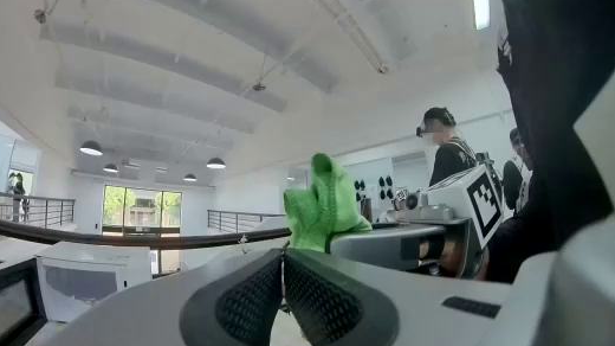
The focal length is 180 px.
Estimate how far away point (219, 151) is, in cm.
602.2
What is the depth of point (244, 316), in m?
0.066
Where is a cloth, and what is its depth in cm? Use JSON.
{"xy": [323, 210], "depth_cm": 13.5}
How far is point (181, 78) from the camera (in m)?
3.176
